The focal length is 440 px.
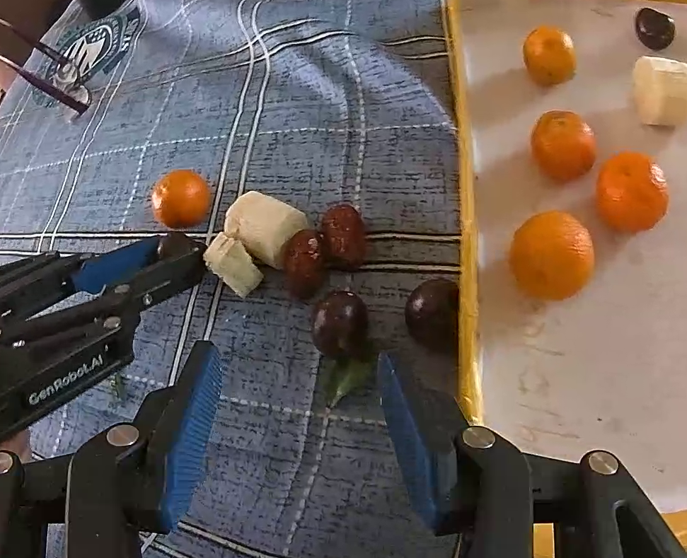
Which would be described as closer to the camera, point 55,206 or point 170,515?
point 170,515

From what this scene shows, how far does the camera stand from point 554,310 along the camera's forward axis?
0.177m

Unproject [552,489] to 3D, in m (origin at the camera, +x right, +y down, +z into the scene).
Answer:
(0.042, 0.042, 0.072)

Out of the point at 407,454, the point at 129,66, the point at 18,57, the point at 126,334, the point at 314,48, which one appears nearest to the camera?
the point at 407,454

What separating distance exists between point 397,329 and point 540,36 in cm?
17.7

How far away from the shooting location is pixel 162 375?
215mm

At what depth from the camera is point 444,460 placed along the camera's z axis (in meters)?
0.079

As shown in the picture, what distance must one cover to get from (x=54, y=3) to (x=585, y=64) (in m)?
1.597

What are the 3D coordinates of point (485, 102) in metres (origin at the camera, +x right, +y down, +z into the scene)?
(0.083, -0.097, 0.222)

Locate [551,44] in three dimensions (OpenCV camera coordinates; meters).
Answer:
(0.118, -0.124, 0.193)

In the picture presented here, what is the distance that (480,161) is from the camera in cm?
21.1

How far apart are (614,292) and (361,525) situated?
150 mm

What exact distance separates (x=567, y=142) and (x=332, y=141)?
0.132 m

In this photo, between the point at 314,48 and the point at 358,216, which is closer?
the point at 358,216

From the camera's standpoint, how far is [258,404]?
19.9 centimetres

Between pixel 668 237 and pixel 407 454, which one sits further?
pixel 668 237

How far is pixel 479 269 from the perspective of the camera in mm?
192

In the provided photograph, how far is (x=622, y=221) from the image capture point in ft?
0.536

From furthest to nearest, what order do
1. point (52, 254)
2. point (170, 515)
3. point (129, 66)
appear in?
point (129, 66) → point (52, 254) → point (170, 515)

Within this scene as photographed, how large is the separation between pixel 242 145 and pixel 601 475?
0.253 meters

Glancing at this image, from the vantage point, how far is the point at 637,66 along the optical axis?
6.93 inches

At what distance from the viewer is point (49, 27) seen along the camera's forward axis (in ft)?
3.390
